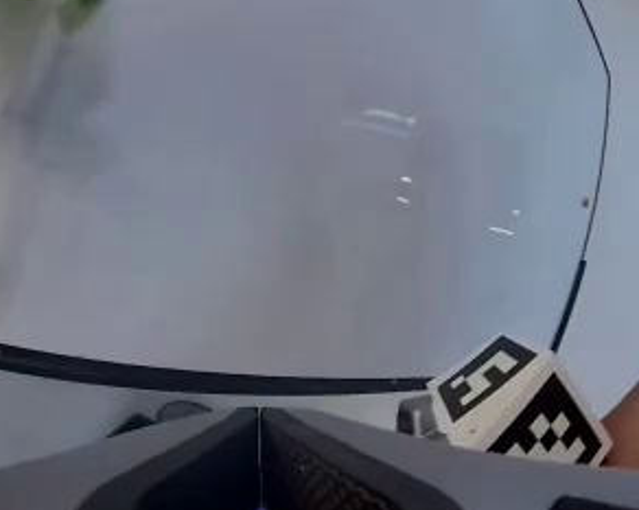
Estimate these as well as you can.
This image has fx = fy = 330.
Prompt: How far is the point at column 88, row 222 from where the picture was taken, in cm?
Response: 18.5

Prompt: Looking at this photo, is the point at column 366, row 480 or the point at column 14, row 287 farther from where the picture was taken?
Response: point at column 14, row 287

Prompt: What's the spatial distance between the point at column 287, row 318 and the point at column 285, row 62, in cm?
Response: 22.1

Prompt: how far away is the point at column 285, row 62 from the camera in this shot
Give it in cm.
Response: 23.5

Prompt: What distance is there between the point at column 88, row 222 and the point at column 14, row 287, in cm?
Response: 6.9

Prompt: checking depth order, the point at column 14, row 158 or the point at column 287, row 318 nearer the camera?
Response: point at column 14, row 158

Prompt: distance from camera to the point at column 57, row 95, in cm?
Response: 15.1

